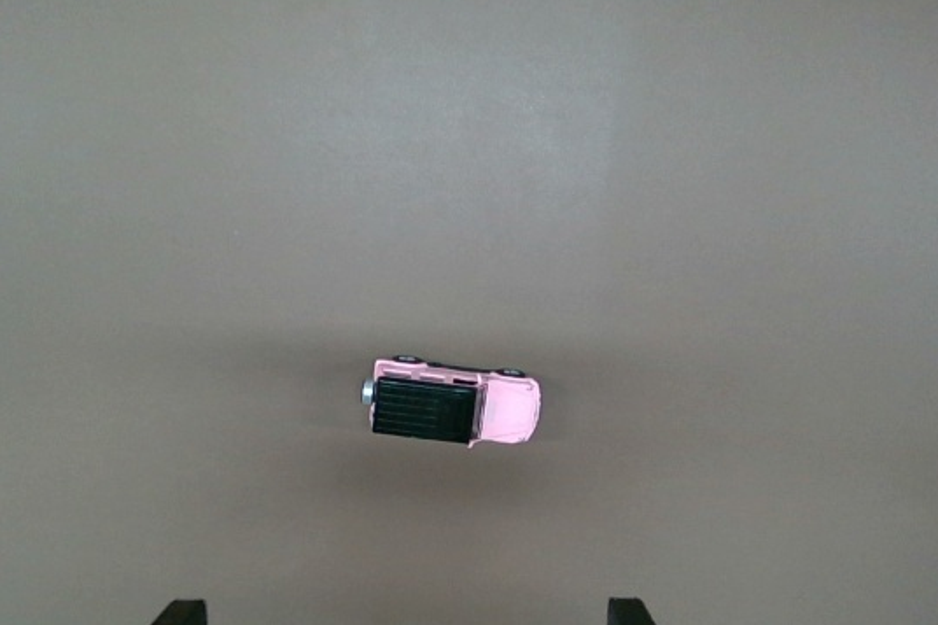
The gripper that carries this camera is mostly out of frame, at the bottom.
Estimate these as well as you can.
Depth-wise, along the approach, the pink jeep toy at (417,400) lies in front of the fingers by 316 mm.
